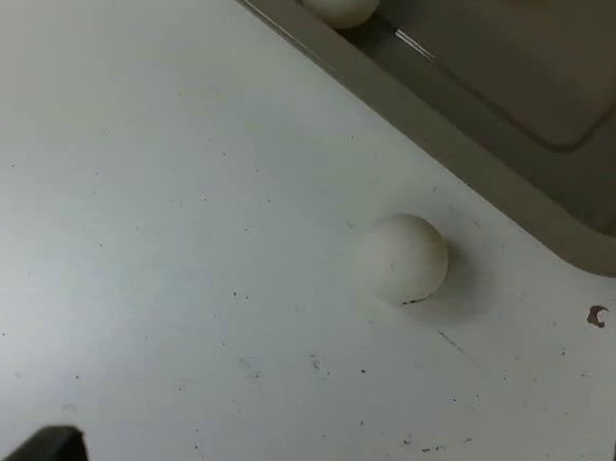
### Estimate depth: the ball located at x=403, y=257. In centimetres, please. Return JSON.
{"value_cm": 40.8}

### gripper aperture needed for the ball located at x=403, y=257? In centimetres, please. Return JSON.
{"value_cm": 4.1}

